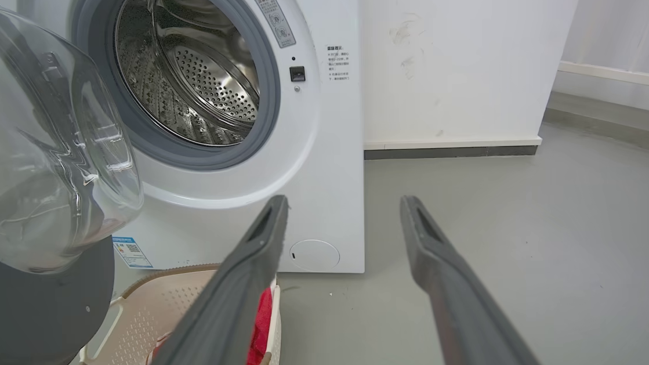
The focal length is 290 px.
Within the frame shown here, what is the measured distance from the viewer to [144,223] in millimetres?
646

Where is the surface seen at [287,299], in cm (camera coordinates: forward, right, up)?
(67.0, -8.6, -27.4)

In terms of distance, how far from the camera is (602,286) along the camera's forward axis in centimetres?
59.8

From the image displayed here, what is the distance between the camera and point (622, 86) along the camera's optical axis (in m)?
1.224

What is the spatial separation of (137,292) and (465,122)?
1096mm

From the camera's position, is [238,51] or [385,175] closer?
[238,51]

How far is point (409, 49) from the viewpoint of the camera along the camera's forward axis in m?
0.934

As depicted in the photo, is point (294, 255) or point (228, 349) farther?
point (294, 255)

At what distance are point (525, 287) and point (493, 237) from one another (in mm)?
166

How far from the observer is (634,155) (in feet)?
3.295

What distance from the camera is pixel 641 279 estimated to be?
59.7cm

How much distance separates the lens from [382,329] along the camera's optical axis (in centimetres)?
59.0

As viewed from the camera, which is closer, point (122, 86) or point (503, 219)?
point (122, 86)

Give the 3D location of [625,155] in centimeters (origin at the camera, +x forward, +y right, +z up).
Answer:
(100.6, 115.5, 10.4)

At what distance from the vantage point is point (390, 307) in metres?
0.628

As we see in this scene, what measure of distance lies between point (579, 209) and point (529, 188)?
14.8 centimetres

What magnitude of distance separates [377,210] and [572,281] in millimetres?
522
